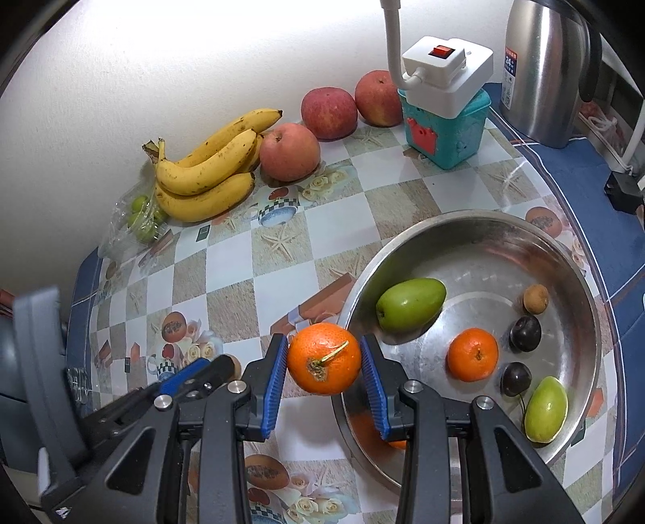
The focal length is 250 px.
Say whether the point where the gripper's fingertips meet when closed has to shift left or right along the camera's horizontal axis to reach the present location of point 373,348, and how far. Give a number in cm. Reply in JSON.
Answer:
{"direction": "right", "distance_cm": 2.3}

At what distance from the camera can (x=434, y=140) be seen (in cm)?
20.3

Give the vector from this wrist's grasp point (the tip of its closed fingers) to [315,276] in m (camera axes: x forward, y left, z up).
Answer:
(0.103, 0.006, 0.037)

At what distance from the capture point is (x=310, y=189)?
27.3cm

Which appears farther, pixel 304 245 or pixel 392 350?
pixel 304 245

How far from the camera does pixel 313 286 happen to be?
229 mm

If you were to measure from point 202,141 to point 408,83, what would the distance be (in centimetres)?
35.1

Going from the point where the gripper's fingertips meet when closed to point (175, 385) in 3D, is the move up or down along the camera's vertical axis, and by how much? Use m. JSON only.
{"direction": "down", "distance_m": 0.045}

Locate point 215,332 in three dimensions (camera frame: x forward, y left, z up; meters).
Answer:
(0.248, 0.116, -0.060)

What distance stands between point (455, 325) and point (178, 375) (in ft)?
0.743

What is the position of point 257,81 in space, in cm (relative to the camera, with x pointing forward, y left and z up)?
(27.3, 9.5, 29.1)

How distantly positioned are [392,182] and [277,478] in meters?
0.320

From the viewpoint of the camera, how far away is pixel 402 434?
2.50 inches

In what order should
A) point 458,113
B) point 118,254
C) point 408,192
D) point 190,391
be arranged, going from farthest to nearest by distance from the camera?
point 118,254
point 408,192
point 458,113
point 190,391

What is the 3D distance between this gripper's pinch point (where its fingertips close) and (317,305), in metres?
0.093

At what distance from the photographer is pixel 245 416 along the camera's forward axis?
6.9 cm

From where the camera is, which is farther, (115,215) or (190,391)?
(115,215)

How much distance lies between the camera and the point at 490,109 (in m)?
0.242

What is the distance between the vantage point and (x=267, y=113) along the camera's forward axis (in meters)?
0.265

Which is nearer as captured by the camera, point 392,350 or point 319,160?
point 392,350

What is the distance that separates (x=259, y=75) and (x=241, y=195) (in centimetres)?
19.5

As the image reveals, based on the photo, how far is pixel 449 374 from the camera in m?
0.168

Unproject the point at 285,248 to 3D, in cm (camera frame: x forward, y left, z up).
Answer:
(25.3, 3.7, 3.0)

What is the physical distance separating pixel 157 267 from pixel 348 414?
1.101 feet

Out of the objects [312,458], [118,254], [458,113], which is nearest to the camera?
[458,113]

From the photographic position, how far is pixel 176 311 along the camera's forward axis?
27.6 cm

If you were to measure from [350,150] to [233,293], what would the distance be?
0.222 meters
